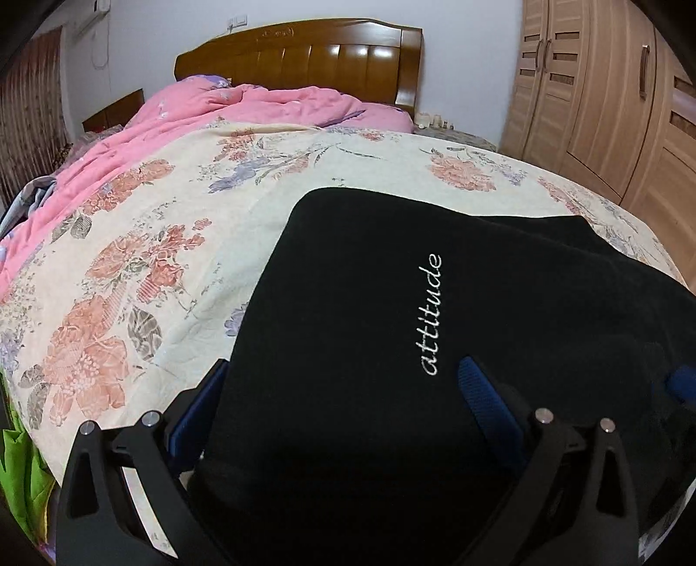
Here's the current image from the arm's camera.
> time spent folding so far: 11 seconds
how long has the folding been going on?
11 seconds
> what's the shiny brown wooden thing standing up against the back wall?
a headboard
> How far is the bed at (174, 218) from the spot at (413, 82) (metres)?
approx. 1.591 metres
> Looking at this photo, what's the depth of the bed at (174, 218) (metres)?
approx. 0.215 metres
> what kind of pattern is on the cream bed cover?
a floral print
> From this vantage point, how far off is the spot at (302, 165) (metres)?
approx. 0.290 metres
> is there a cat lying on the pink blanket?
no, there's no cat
